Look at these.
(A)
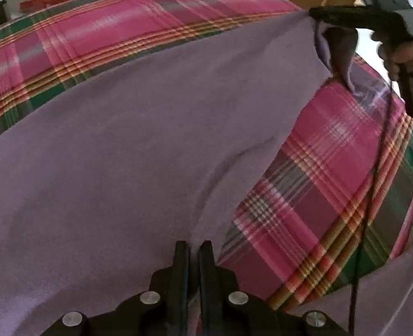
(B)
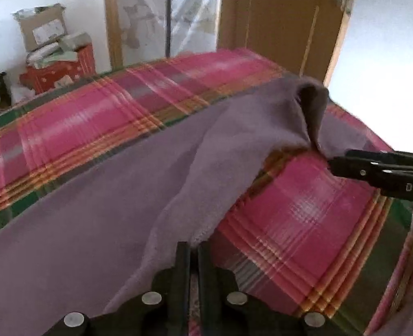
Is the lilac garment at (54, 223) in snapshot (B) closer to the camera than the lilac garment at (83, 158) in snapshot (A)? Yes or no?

No

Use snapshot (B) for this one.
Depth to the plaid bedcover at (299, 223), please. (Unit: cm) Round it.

22 cm

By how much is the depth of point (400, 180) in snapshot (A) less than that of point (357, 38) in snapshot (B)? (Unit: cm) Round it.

76 cm

